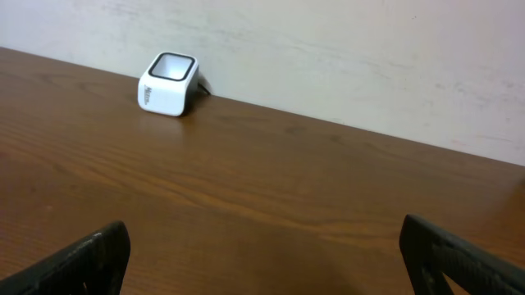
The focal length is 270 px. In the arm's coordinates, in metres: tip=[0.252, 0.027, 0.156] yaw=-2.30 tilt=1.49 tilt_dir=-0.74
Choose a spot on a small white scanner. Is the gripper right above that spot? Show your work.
Small white scanner: pixel (168, 82)
Spot straight below the gripper: below the picture
Gap right in the picture ≈ -0.158 m
Gap up in the picture ≈ 0.410 m
Picture right, in the arm's axes = (cos(yaw), sin(yaw)) = (cos(-2.30), sin(-2.30)) = (-0.666, -0.746)
Picture up, in the arm's axes = (-sin(yaw), cos(yaw)) = (0.746, -0.666)
Move = gap right * picture right + gap up * picture up = -0.158 * (-0.666, -0.746) + 0.410 * (0.746, -0.666) = (0.411, -0.155) m
New position = tip + move = (0.252, 0.027) + (0.411, -0.155) = (0.663, -0.128) m
Distance to move = sqrt(0.411^2 + (-0.155)^2) = 0.439 m
Lined up (within 0.02 m)? 0.439 >= 0.02, so no
